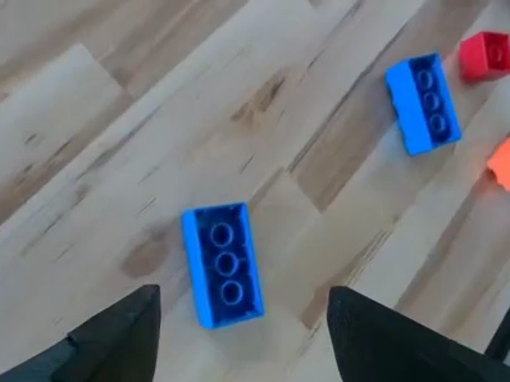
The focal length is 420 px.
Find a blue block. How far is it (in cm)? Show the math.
Pixel: (218, 244)
Edges: (212, 207), (232, 323)
Span in the image = √((232 − 212)² + (323 − 207)²) = 118 px
Physical span ≈ 6.5 cm
Distance from the camera = focal length × physical span / span in the image = 420 × 6.5 / 118 = 23.1 cm
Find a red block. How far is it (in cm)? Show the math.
Pixel: (486, 53)
Edges: (483, 32), (488, 80)
Span in the image = √((488 − 483)² + (80 − 32)²) = 48 px
Physical span ≈ 3.7 cm
Distance from the camera = focal length × physical span / span in the image = 420 × 3.7 / 48 = 32.4 cm
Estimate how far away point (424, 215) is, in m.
0.313
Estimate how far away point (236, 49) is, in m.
0.263
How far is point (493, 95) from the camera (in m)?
0.351
